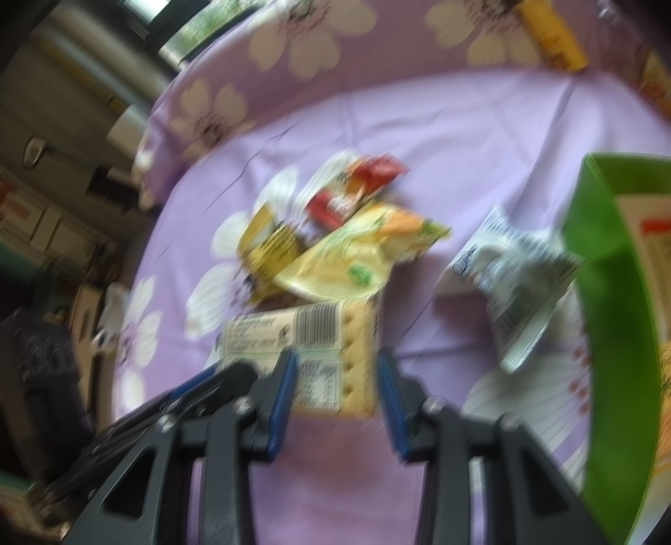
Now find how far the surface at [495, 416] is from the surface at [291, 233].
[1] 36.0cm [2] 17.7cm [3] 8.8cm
[2]
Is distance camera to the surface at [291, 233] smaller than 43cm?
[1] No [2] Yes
[2]
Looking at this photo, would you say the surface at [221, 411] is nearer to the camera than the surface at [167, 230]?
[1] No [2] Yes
[2]
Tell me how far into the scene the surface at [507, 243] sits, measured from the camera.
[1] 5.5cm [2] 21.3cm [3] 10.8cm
[3]
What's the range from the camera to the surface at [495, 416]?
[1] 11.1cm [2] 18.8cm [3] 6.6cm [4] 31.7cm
[1]
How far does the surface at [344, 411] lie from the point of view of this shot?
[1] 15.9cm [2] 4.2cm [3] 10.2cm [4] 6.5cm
[3]
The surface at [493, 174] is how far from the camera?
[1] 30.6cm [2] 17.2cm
[2]
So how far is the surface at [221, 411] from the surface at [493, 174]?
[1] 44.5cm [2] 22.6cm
[2]
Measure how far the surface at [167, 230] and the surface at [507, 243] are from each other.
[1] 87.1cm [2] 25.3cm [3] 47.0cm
[3]
